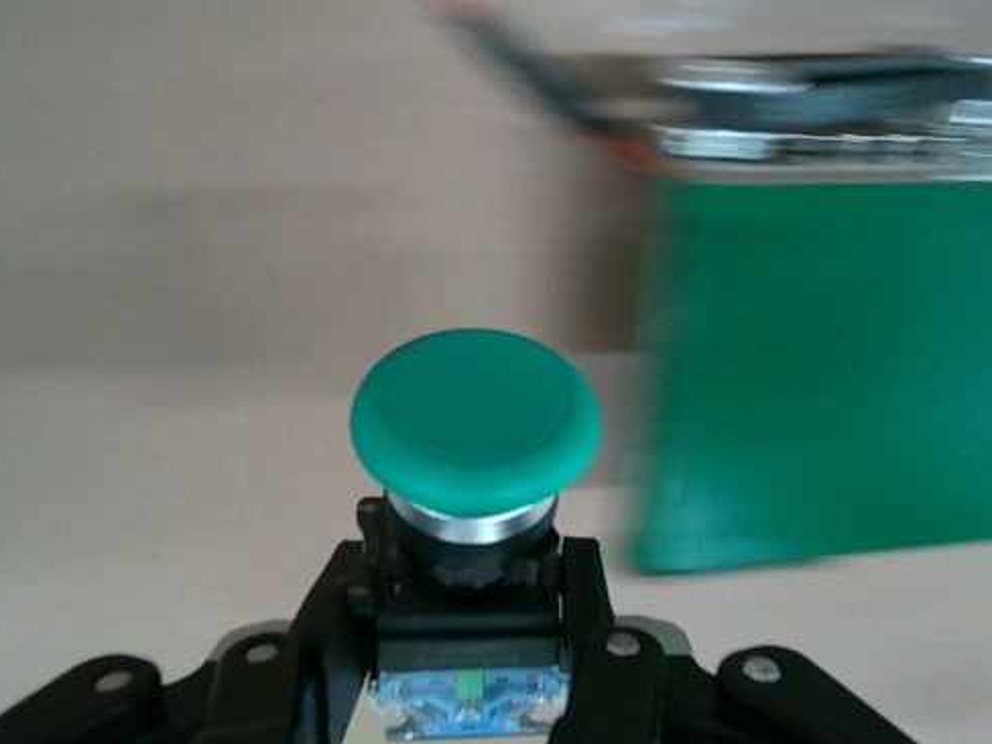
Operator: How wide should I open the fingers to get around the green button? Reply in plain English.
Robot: About 3.9 centimetres.
